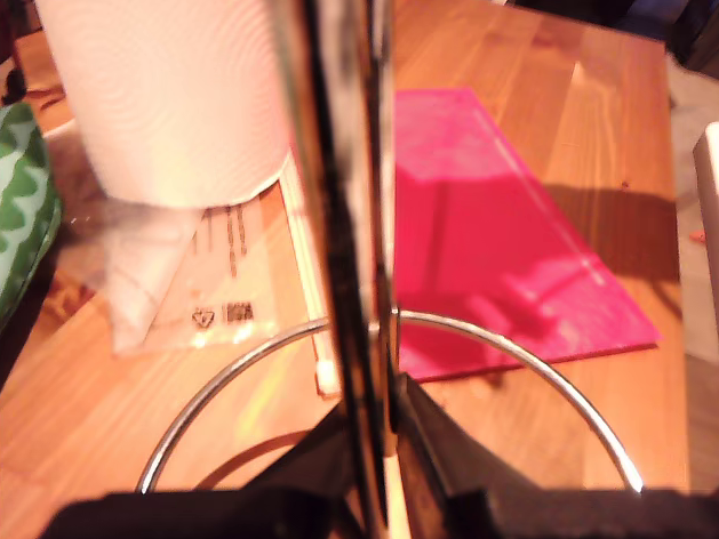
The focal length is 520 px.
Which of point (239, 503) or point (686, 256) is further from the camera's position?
point (686, 256)

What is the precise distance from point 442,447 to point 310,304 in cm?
16.8

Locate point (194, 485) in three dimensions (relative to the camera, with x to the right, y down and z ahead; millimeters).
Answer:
(-60, 79, 190)

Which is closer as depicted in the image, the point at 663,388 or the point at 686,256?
the point at 663,388

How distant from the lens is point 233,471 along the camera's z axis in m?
0.195

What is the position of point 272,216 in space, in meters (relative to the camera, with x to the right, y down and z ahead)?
(-0.050, -0.030, 0.298)

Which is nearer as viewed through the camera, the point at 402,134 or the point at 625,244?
the point at 625,244

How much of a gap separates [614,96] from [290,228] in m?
0.333

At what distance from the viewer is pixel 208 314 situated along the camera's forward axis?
24.4cm

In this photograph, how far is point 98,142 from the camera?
265mm

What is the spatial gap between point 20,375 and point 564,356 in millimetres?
238

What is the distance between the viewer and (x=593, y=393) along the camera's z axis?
9.24 inches

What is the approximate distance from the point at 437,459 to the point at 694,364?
22.5 cm

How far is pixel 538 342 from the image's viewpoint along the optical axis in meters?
0.250

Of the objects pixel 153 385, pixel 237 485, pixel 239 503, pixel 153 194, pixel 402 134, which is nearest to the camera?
pixel 239 503

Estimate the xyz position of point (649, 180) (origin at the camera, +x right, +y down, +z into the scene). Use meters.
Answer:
(0.204, -0.062, 0.363)

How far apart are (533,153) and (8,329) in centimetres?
33.3

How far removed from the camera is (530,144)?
382 mm

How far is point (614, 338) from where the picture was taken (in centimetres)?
25.4

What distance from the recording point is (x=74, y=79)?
9.59 inches

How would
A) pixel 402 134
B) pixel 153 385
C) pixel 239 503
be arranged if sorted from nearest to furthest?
pixel 239 503 < pixel 153 385 < pixel 402 134

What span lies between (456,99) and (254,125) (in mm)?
201

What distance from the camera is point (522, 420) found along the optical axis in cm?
22.1
